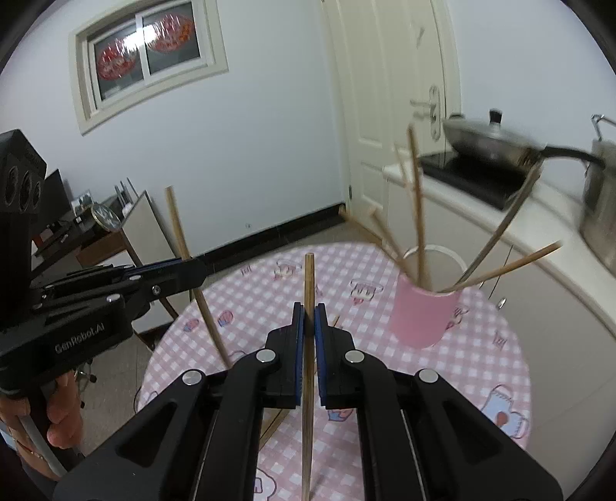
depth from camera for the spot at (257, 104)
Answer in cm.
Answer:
approximately 128.3cm
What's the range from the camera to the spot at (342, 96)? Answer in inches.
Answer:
approximately 52.6in
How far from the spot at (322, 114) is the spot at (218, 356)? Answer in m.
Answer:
approximately 1.628m
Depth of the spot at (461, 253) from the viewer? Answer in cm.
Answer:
approximately 44.8cm
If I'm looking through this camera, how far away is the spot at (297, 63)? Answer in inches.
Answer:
approximately 47.5in
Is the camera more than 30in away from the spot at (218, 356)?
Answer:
no
